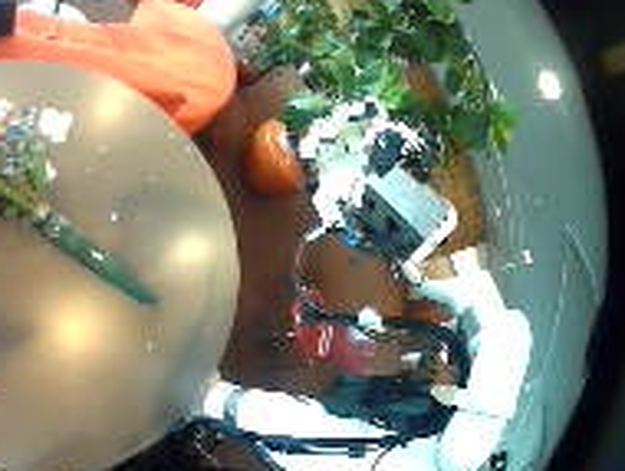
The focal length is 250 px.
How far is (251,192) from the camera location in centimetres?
215.6

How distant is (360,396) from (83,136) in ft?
9.44

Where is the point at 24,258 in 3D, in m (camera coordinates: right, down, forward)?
(-0.403, 0.037, 0.186)

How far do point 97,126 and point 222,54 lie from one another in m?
1.97

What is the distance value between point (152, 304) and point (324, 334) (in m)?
1.55

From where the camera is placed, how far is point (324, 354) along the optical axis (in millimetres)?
1665

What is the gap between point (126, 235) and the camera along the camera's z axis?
36.5 cm

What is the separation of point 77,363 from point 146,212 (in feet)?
1.07

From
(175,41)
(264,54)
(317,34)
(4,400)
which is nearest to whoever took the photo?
(4,400)

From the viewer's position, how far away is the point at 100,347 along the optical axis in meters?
0.27

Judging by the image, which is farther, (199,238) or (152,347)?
(199,238)

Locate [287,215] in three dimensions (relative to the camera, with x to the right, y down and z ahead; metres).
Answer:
(-0.242, -0.200, 2.610)

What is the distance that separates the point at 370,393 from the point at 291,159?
232.2cm

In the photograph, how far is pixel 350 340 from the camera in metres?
1.65

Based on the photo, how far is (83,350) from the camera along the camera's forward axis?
24.4cm

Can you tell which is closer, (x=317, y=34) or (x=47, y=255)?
(x=47, y=255)

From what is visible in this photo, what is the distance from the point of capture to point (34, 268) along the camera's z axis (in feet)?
0.65

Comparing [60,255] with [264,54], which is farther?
[264,54]

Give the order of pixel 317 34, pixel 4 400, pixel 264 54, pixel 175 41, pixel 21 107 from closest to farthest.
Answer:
pixel 4 400 → pixel 21 107 → pixel 175 41 → pixel 317 34 → pixel 264 54

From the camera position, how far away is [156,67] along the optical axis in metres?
0.74

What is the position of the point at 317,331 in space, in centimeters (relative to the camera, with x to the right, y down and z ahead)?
(6.9, 63.3, 171.6)

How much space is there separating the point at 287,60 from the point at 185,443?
11.250 ft

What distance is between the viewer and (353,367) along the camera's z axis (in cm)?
153.3
